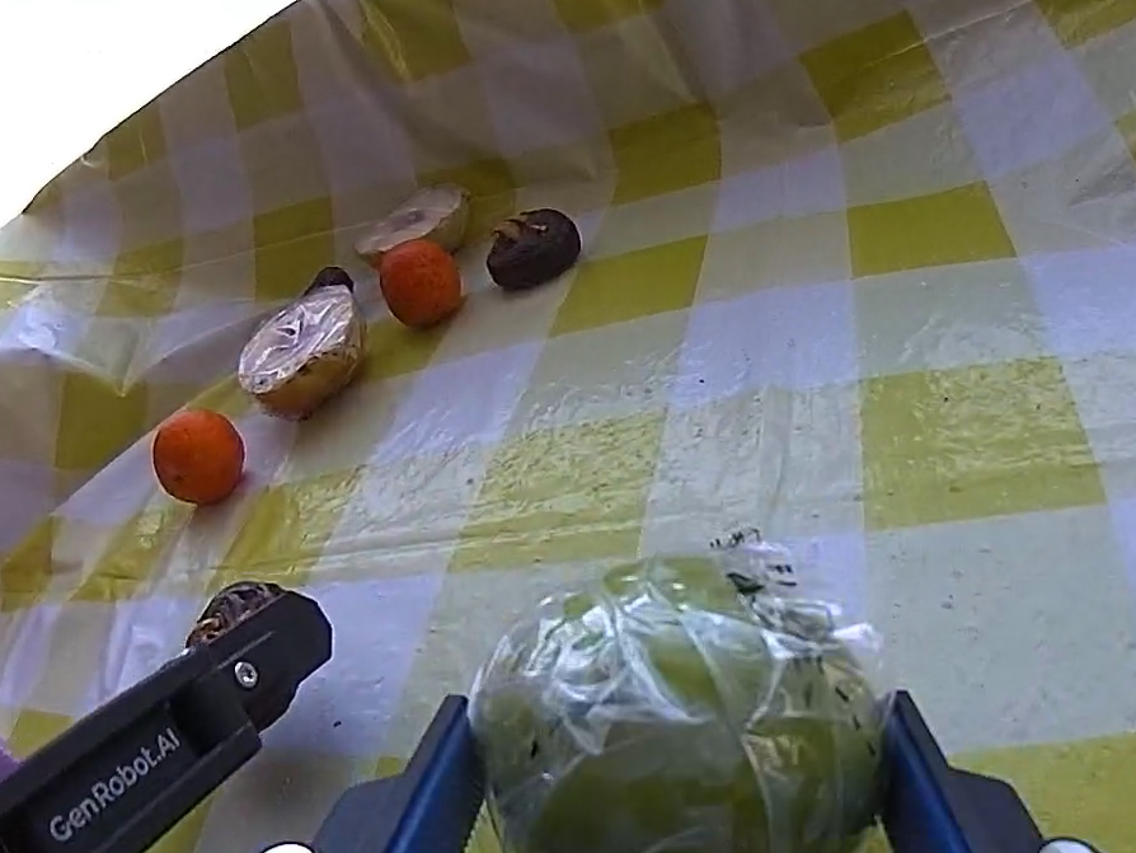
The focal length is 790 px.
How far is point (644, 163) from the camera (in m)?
0.372
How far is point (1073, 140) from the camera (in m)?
0.247
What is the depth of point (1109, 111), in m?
0.236
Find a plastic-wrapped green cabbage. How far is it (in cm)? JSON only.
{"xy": [680, 726], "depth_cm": 9.0}
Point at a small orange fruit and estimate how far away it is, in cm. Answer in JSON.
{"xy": [200, 451], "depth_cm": 27.2}
